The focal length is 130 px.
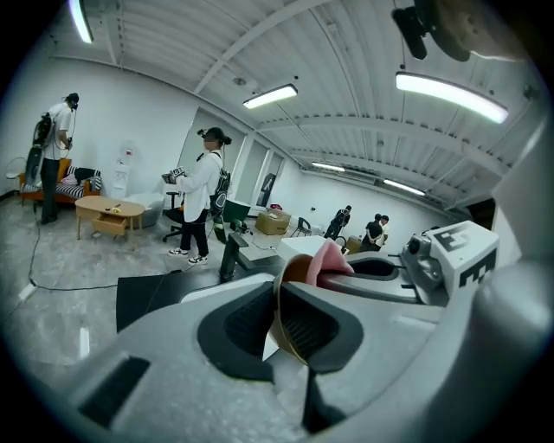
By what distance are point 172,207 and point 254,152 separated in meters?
3.091

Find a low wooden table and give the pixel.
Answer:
(109, 208)

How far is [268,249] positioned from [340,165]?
3861mm

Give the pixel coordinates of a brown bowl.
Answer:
(293,270)

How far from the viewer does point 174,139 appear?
84.60 inches

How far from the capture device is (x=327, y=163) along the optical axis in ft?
13.658

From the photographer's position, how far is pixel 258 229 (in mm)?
3627

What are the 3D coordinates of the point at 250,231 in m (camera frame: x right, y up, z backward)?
(-0.676, -0.355, -3.274)

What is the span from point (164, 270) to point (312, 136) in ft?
13.551

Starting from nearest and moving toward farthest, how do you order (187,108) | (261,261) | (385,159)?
(261,261) < (187,108) < (385,159)

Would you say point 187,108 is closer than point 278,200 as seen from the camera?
Yes

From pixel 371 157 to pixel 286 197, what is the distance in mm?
3491

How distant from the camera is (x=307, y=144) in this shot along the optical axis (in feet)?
12.555

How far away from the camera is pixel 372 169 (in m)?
3.043

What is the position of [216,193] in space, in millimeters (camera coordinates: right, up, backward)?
(-627, 252, -1278)

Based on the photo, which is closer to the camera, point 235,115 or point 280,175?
point 235,115

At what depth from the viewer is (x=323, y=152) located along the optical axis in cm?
392.6

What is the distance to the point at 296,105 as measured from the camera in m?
2.100

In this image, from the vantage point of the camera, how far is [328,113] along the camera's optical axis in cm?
202.4
